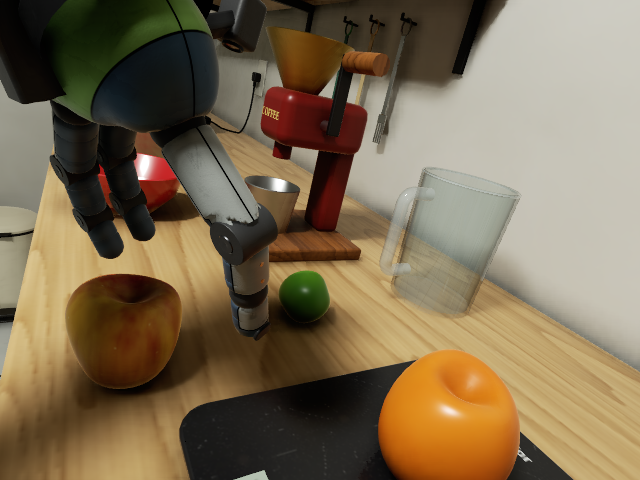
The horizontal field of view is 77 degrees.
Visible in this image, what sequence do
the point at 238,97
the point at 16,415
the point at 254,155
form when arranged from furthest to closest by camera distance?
the point at 238,97
the point at 254,155
the point at 16,415

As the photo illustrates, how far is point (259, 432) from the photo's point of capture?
231mm

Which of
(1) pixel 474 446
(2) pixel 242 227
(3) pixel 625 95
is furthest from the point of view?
(3) pixel 625 95

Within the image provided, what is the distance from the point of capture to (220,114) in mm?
1765

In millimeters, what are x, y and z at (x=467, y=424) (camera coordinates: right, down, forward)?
(69, 86, 185)

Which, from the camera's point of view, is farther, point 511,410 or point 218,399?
point 218,399

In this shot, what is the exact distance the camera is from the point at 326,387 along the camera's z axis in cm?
27.9

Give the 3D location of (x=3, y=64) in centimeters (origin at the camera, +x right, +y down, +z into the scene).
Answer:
(-10.2, -5.7, 12.9)

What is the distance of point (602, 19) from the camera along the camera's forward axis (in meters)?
0.480

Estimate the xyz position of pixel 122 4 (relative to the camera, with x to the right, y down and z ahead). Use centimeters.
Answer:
(-6.1, -7.3, 12.3)

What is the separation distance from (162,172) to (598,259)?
1.967 feet

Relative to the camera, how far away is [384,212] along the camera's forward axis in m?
0.819

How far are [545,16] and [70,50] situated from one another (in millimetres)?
611

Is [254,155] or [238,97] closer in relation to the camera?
[254,155]

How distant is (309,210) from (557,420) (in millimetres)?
388

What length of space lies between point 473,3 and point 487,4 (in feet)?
0.074

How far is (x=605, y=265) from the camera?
1.561 ft

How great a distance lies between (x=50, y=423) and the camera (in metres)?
0.228

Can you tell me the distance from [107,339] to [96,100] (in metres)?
0.152

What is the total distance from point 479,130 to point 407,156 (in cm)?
16.0

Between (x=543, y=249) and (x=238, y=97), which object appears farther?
(x=238, y=97)

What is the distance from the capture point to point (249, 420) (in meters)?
0.238

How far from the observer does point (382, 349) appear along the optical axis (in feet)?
1.211
